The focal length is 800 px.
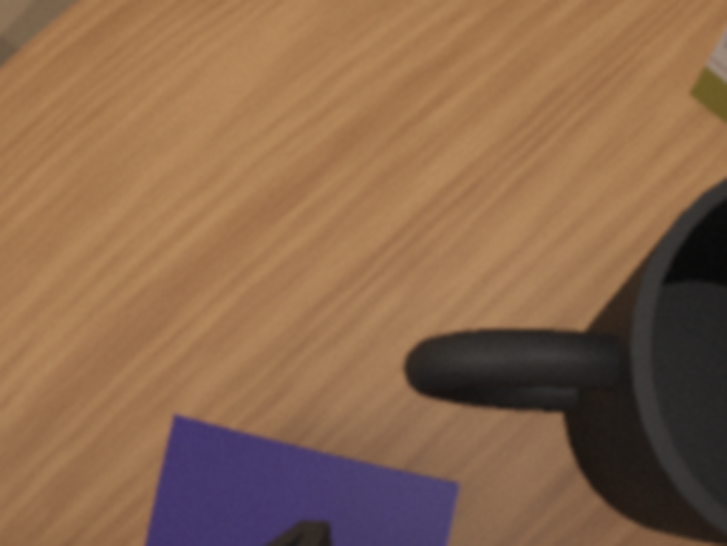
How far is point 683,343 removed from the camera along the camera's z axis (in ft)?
0.619

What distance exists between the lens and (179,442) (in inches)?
5.74

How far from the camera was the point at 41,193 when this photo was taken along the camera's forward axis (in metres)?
0.223

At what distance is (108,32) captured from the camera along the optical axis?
0.235 metres

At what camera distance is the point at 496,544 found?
0.186 m

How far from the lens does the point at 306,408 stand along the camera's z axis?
0.199m

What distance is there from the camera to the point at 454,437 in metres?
0.194
